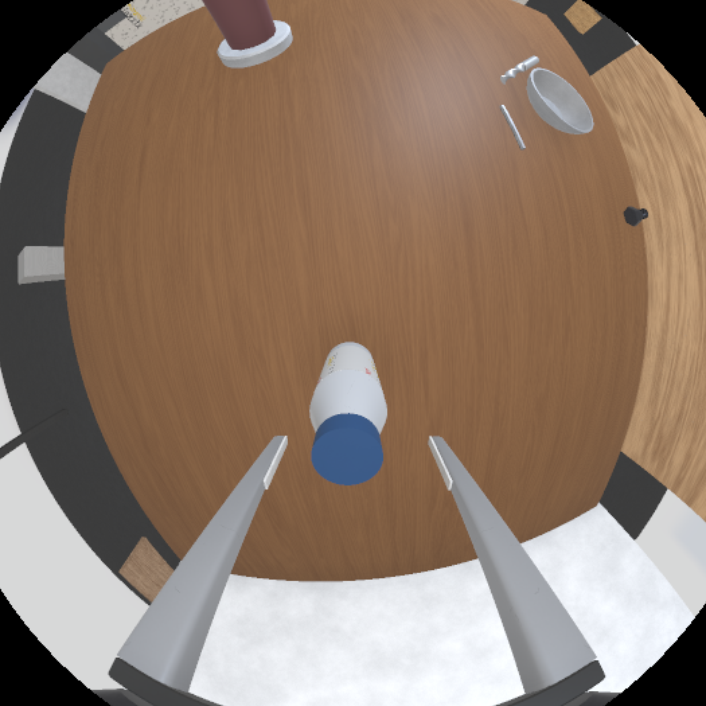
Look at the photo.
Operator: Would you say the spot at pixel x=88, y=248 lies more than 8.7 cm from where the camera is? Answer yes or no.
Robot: Yes.
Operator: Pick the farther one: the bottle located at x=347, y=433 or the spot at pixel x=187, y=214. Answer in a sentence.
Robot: It would be the spot at pixel x=187, y=214.
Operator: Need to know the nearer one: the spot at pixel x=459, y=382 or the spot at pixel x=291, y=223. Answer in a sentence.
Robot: The spot at pixel x=291, y=223 is nearer.
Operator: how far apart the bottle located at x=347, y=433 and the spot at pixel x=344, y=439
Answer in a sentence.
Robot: It comes to 0.3 cm.
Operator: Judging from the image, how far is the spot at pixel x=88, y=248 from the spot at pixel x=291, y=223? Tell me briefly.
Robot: Approximately 29.3 cm.
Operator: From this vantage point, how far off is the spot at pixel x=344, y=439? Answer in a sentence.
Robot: The camera is 10.0 cm from the spot at pixel x=344, y=439.
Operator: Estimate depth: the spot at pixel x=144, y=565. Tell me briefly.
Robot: Looks like 120.5 cm.
